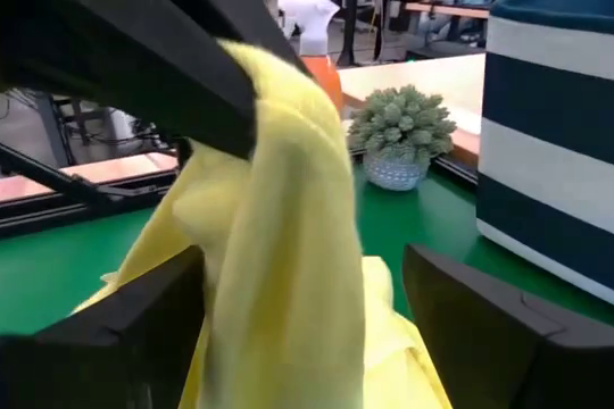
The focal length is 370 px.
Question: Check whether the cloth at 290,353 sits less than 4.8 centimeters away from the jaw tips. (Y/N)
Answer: Y

